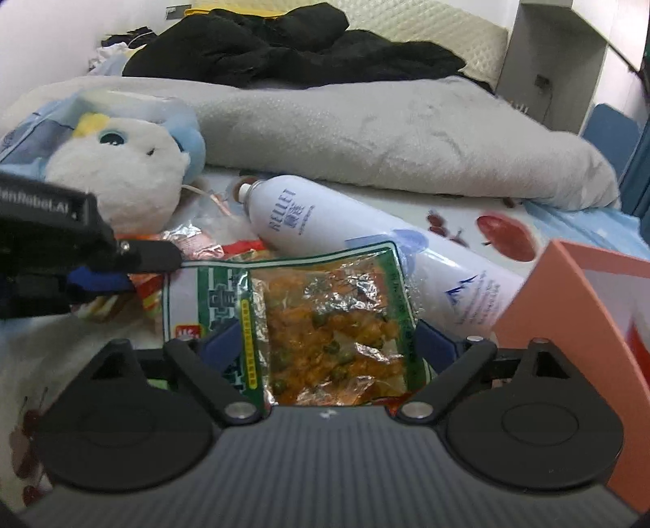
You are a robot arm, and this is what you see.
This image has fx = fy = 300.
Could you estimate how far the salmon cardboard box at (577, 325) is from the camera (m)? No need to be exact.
Approximately 0.08 m
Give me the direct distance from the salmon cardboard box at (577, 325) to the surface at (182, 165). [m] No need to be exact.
Approximately 0.27 m
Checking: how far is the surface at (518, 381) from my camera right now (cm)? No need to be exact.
Approximately 6 cm
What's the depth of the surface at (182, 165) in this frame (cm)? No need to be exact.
Approximately 22 cm
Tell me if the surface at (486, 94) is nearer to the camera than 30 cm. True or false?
False
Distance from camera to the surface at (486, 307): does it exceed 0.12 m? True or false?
True
